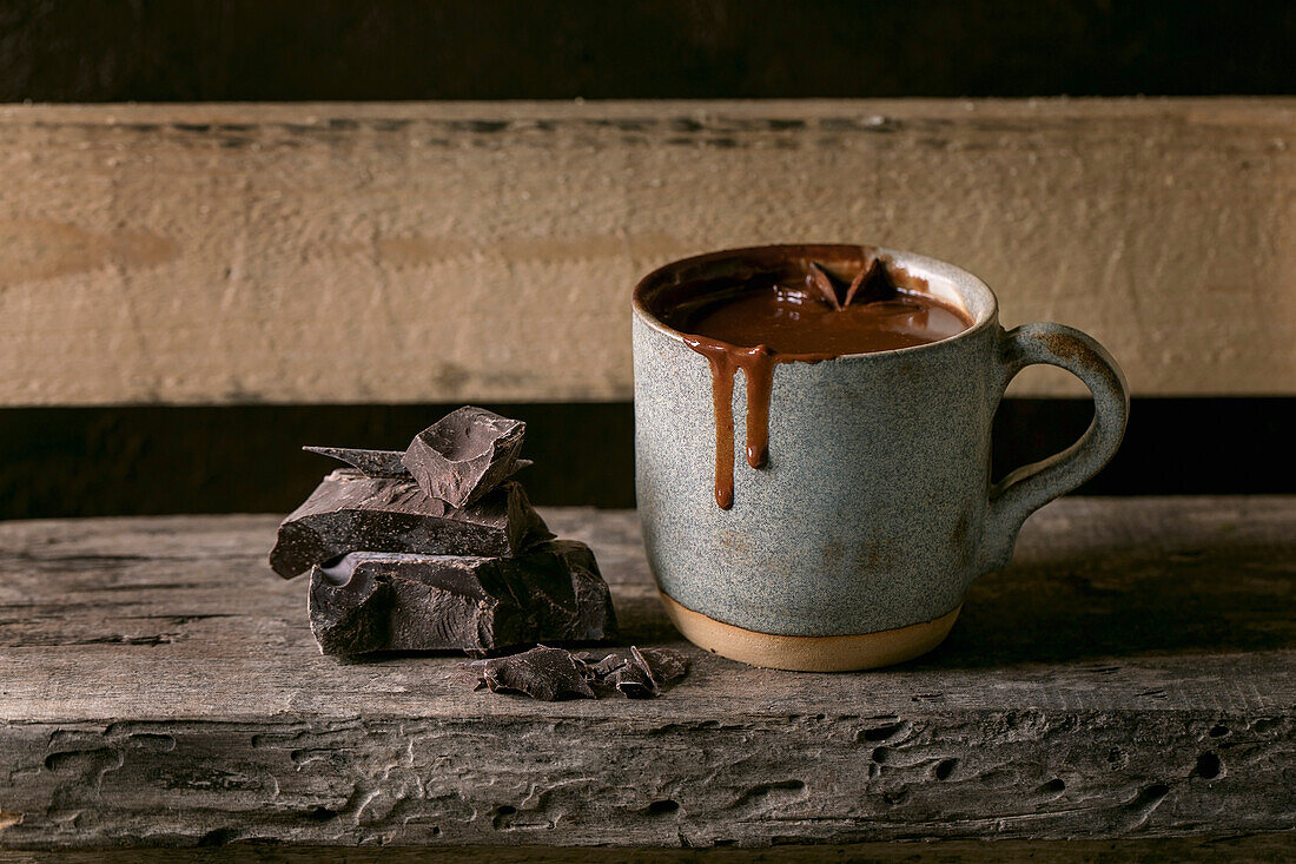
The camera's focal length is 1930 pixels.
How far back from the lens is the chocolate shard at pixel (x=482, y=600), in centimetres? About 46.5 cm
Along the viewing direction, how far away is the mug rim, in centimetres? About 48.6 cm
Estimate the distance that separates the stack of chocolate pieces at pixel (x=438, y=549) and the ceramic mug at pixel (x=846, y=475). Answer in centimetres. About 10.0 cm
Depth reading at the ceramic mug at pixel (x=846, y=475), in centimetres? About 43.7 cm
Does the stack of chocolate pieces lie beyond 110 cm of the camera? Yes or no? No
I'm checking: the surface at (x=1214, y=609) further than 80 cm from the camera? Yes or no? No
